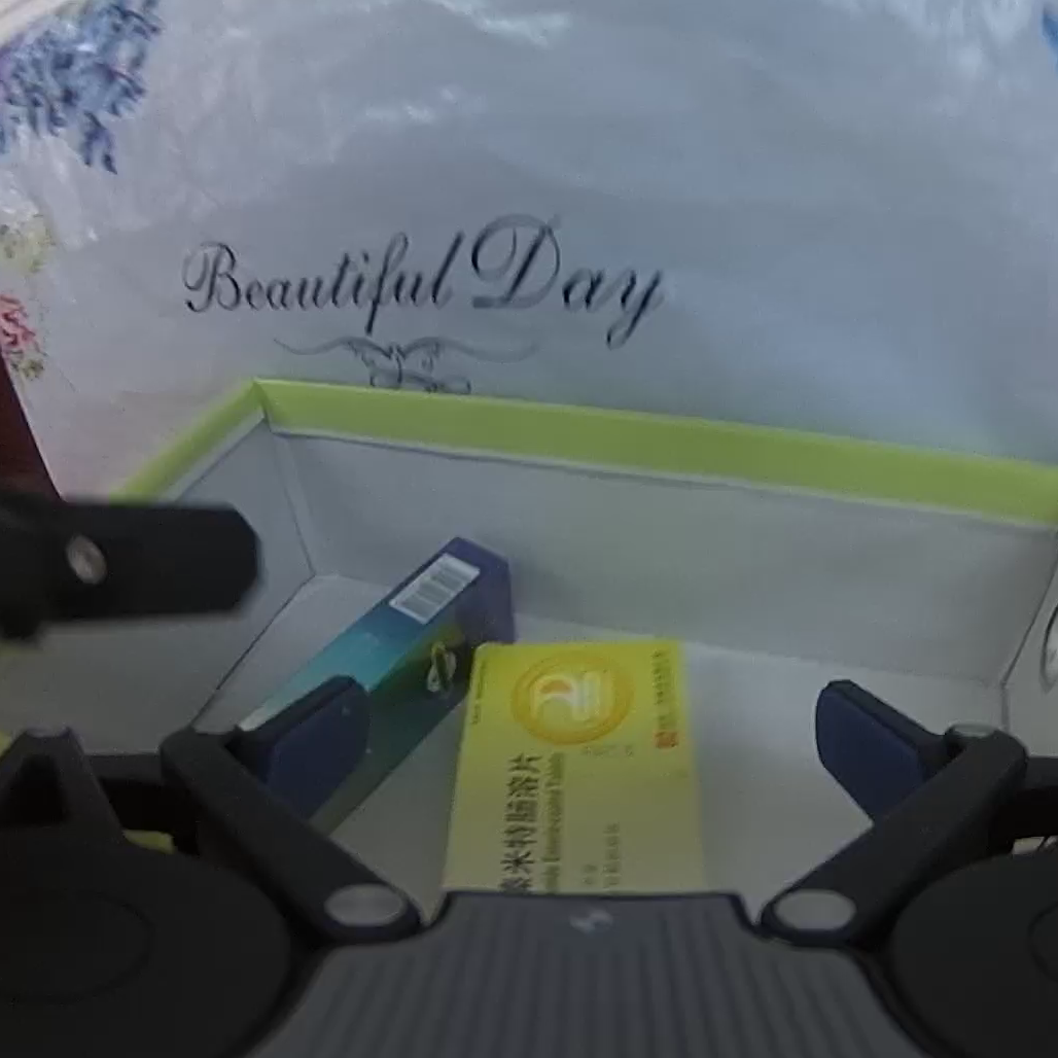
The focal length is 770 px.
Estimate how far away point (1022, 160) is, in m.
0.15
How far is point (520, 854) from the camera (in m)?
0.18
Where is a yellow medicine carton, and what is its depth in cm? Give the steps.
Location: (577, 760)
Opposite edges: (458, 771), (694, 765)
Span in the image = √((694 − 458)² + (771 − 765)²) = 236 px
Real span ≈ 6.6 cm
Distance from the camera = focal length × real span / span in the image = 770 × 6.6 / 236 = 21.5 cm
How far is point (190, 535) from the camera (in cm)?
10.4
